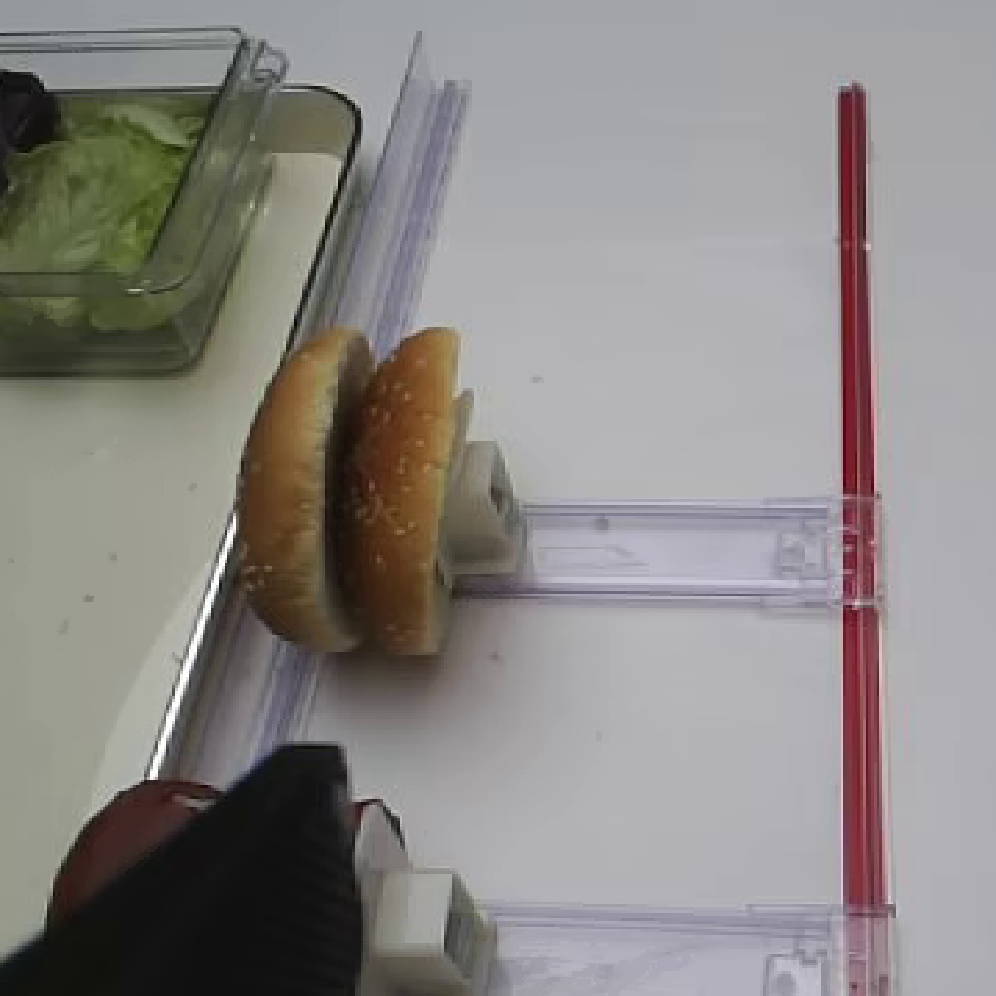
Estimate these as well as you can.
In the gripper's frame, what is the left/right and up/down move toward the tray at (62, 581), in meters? left by 0.193 meters / down by 0.108 meters
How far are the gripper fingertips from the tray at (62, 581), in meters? 0.354 meters
